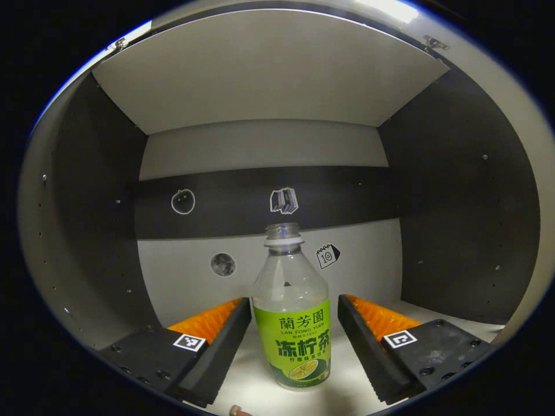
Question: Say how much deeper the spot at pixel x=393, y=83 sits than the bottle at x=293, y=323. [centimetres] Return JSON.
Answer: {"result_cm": 8.0}

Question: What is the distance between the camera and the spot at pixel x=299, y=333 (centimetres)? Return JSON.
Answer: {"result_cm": 10.4}

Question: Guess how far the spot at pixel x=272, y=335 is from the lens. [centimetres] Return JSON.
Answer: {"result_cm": 10.8}

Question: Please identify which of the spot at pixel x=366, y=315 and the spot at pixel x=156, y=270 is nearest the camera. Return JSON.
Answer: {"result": "spot at pixel x=366, y=315"}

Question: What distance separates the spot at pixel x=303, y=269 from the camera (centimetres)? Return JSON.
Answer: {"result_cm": 12.2}

